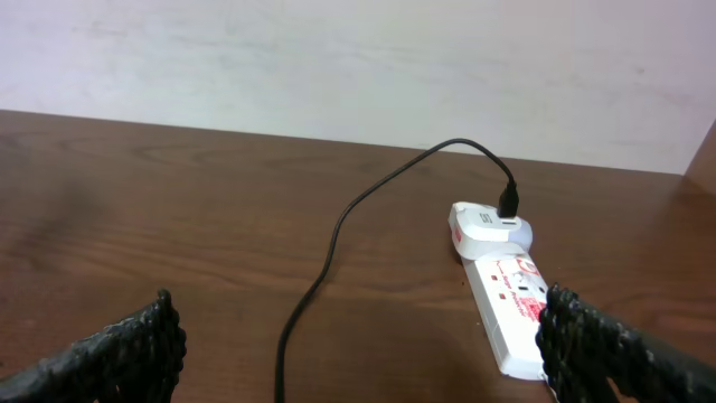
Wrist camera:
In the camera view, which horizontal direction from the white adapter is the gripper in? Left
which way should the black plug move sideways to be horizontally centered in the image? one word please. Left
